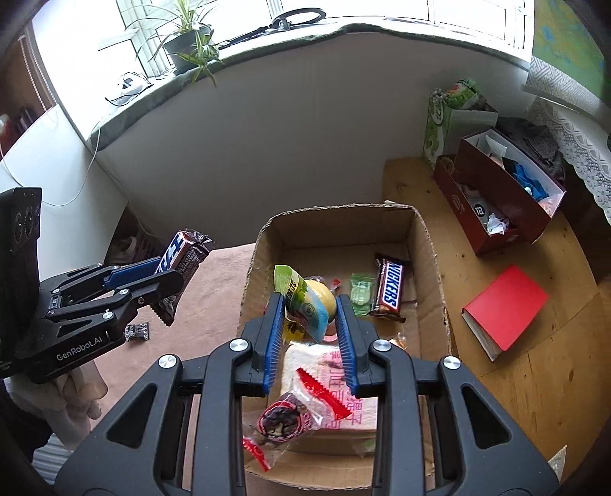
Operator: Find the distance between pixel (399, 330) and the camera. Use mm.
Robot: About 213 mm.
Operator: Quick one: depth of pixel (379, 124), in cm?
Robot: About 61.6 cm.
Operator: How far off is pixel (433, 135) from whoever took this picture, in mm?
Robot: The depth is 596 mm.
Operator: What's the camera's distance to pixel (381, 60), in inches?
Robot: Approximately 17.7 in.
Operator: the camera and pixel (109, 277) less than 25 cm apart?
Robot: yes
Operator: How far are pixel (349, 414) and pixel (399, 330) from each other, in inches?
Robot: About 4.1 in apart.
